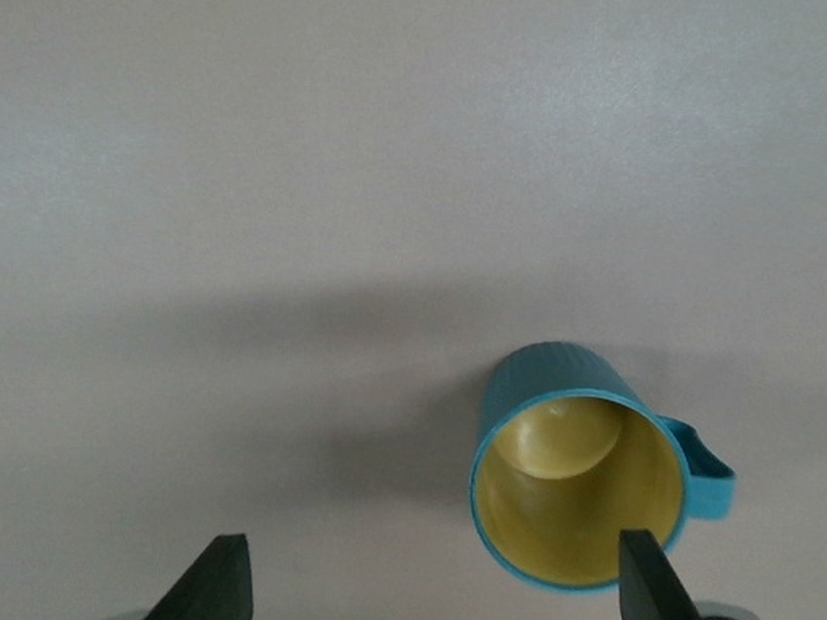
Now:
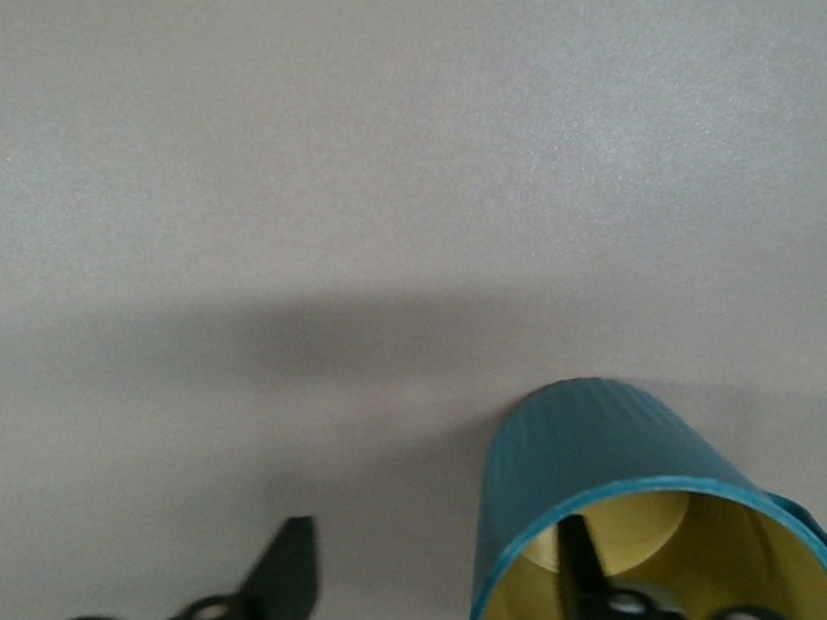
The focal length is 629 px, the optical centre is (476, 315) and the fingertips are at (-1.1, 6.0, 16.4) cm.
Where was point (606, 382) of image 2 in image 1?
[564, 344]
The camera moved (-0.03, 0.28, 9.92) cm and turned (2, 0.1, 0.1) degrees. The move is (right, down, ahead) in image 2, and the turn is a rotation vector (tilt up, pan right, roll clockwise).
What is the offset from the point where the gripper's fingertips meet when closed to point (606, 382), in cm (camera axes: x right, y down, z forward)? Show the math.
In image 1: (564, 344)
Lens distortion: small
With the camera's turn undone = (564, 344) rotated by (-2, -0.1, -0.1) degrees = (563, 366)
Parallax in x = 563 - 606 = -43 px
Pixels from centre = 563 - 476 = 87 px
Depth = (focal length · move right - pixels from centre · move ahead) / parallax = (629 · (-0.03) - 87 · 9.92) / (-43) = (-18.87 - 863.04) / (-43) = -881.91 / (-43) = 20.5 cm
Right of the camera = (x - centre x) · depth / focal length = (606 - 476) · 20.5 / 629 = 4.2 cm
Down from the camera = (y - centre y) · depth / focal length = (382 - 315) · 20.5 / 629 = 2.2 cm
From the fingertips = (right, down, depth) - fingertips = (4.2, 2.2, 20.5) - (-1.1, 6.0, 16.4) = (5.3, -3.8, 4.1) cm
Between the fingers? no
